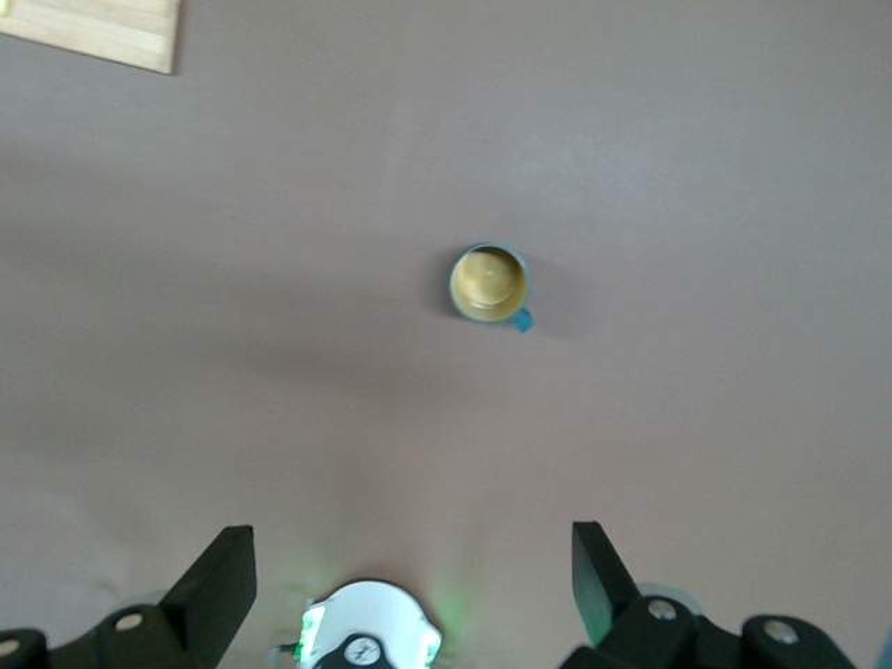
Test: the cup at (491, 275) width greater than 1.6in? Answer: yes
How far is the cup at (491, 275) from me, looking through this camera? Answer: ~0.634m
